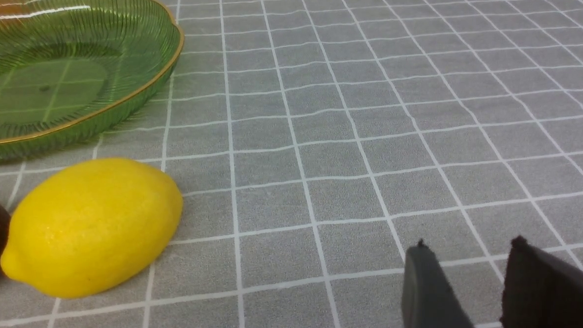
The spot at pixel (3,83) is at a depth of 0.399 m.
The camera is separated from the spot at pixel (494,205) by 0.286 m.
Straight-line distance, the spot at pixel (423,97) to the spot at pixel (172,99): 0.213 m.
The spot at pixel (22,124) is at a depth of 0.353 m.
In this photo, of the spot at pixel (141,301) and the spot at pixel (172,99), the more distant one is the spot at pixel (172,99).
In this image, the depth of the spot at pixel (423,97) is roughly 0.381 m.
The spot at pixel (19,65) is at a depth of 0.421 m.
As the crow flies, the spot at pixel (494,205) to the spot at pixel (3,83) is 0.412 m.
